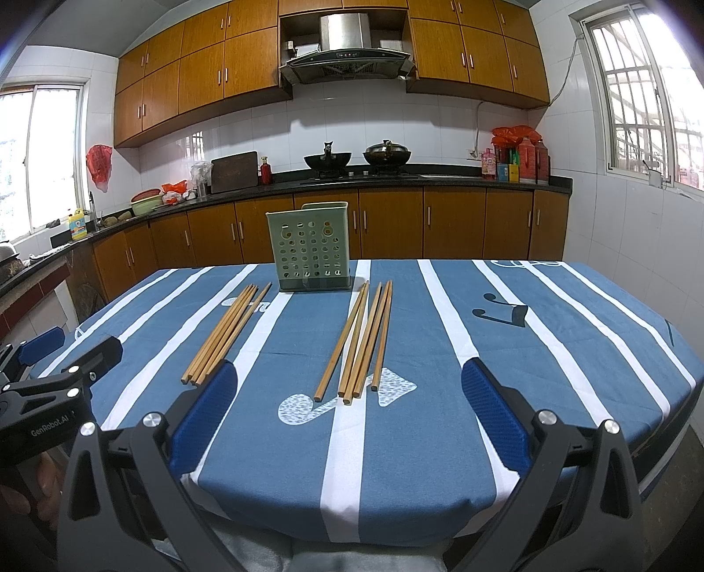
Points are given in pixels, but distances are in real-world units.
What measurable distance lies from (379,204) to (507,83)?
55.34 inches

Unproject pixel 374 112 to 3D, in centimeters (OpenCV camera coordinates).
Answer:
(18.0, -133.5, 175.9)

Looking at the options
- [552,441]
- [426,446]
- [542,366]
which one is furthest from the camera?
[542,366]

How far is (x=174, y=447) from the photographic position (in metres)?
0.06

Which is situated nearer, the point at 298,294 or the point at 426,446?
the point at 426,446

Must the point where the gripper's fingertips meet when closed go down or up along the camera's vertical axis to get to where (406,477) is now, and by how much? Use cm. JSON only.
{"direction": "down", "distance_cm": 10.6}

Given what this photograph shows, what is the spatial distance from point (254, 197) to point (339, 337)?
55.70 inches

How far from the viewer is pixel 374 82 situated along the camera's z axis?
1.65 metres

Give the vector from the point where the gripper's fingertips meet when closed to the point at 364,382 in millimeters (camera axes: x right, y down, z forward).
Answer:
(13, 60, 134)

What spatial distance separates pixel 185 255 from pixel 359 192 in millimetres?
1255

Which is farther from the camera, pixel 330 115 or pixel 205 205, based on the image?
pixel 330 115

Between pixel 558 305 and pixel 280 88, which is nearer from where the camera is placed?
pixel 558 305

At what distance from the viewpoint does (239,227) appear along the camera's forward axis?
156.5cm

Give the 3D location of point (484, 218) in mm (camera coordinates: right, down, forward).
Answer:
(843, -431, 1525)

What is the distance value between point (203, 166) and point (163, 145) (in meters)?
0.62

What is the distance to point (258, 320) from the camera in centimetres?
38.7

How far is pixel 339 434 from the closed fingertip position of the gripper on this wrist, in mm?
118

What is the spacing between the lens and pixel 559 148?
1.40 metres

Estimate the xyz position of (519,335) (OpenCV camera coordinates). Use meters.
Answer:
(0.225, 0.065, 0.306)

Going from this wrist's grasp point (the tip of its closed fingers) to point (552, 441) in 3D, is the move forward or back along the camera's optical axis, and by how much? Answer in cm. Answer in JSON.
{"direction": "back", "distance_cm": 7.8}

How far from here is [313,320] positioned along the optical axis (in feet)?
1.25

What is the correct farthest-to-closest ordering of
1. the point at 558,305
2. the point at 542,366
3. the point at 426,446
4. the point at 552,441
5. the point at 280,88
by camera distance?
the point at 280,88, the point at 558,305, the point at 542,366, the point at 426,446, the point at 552,441

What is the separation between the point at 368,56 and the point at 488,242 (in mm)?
1442

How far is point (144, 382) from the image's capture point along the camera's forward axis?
24.9cm

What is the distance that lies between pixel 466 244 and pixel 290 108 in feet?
5.45

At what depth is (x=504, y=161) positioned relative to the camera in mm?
1751

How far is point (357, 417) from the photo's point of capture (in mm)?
223
